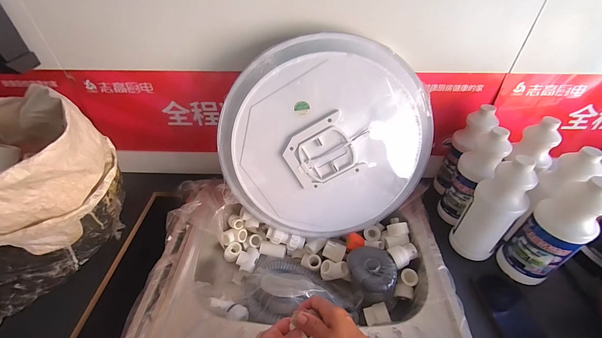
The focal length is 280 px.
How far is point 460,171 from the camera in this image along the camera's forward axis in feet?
1.919

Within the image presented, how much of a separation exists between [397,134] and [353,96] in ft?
0.402

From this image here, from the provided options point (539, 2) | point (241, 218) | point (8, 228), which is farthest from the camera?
point (241, 218)

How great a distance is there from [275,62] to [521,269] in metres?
0.607

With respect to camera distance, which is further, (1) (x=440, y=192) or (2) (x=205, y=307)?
(1) (x=440, y=192)

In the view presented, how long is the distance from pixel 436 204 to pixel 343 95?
0.380m

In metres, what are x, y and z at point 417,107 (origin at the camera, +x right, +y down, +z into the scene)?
(0.231, -0.121, 0.554)

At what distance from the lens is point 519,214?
0.492m

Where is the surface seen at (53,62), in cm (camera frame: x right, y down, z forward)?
(-52.1, -22.4, 58.8)

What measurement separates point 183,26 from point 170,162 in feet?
1.154

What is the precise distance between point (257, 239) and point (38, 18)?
25.40 inches

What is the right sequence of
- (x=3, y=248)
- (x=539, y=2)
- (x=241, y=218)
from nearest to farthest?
(x=3, y=248) < (x=539, y=2) < (x=241, y=218)

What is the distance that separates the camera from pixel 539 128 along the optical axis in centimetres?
55.4

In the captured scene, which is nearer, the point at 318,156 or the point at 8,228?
the point at 8,228

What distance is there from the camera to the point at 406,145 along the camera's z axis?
1.893ft

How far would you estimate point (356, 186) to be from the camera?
24.01 inches

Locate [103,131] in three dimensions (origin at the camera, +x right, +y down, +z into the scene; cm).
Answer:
(-50.6, -9.5, 71.9)

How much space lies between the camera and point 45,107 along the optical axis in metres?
0.422

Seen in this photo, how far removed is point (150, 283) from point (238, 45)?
0.627 metres

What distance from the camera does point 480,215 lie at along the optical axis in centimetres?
53.0

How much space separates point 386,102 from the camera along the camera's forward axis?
543 mm

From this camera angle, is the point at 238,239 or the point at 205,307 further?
the point at 238,239

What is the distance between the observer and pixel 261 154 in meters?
0.582
